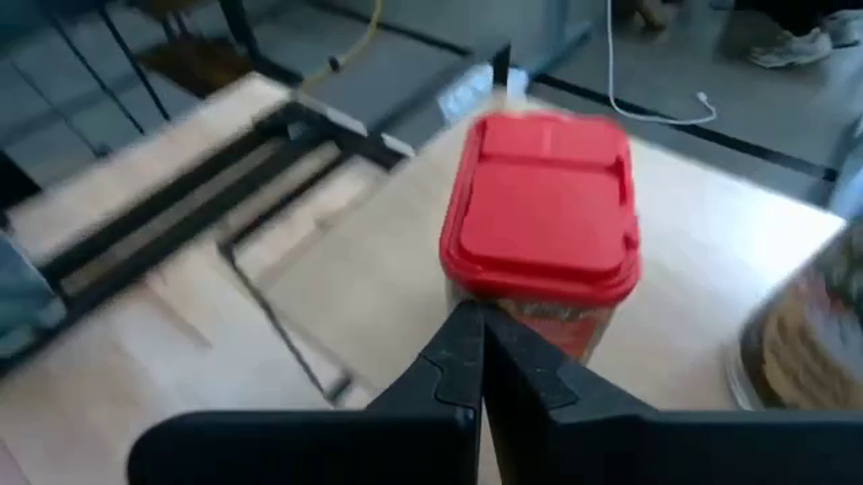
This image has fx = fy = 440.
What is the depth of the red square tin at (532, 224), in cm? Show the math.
Actual size ~ 5.0 cm
Edge pixels: (449, 203), (640, 253)
Size in pixels = sqrt((640 - 449)**2 + (253 - 203)**2) = 197 px
Distance = focal length * actual size / size in pixels = 440 * 5.0 / 197 = 11.2 cm
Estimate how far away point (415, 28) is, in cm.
229.9
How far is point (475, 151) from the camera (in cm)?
12.9
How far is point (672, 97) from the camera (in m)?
1.801
